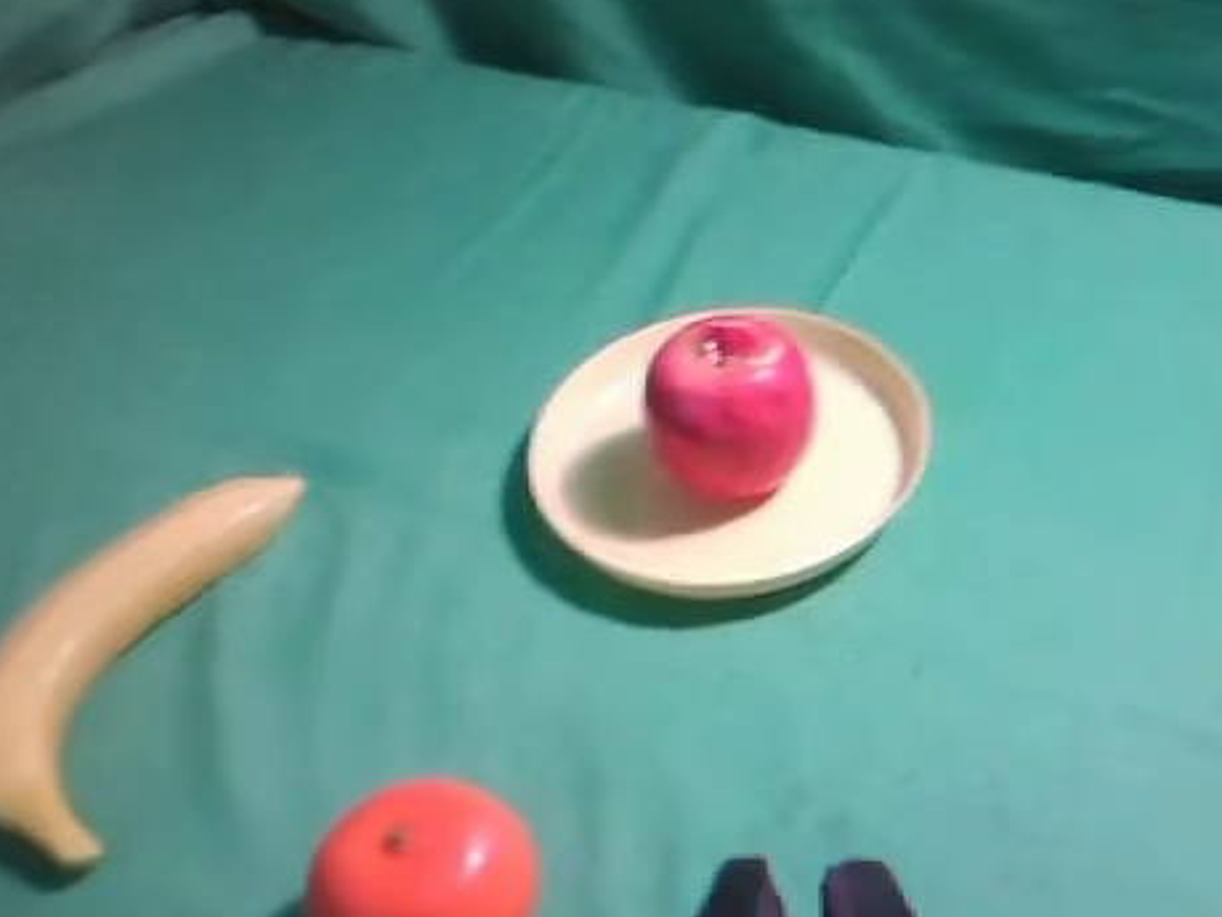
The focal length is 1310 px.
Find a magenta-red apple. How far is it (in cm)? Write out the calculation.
Position in the image: (731, 405)
Opposite edges: (730, 317), (730, 509)
Size in pixels = 509 - 317 = 192 px
Real size ≈ 8.6 cm
Distance from the camera = focal length × real size / size in pixels = 1310 × 8.6 / 192 = 58.7 cm
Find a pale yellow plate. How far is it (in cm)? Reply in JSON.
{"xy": [851, 490], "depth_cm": 61.4}
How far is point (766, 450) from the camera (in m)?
0.566
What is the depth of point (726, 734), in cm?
52.3
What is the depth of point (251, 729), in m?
0.525
